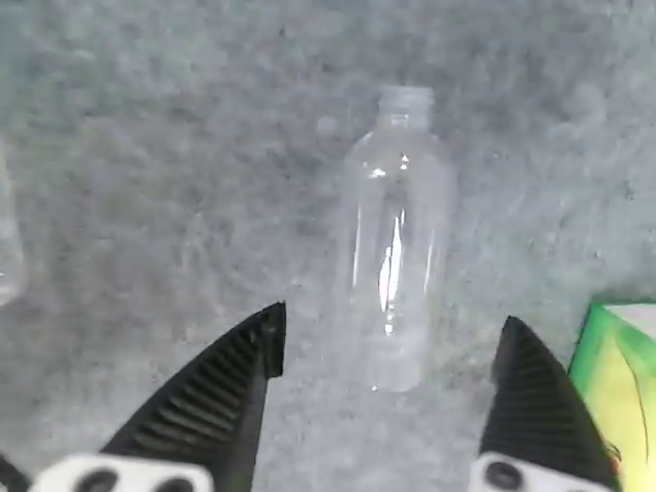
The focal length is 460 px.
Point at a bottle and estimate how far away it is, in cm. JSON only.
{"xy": [400, 183], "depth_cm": 19.5}
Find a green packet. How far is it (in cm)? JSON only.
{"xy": [613, 363], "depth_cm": 21.5}
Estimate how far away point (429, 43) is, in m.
0.18
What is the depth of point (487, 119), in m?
0.19
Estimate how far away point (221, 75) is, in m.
0.17
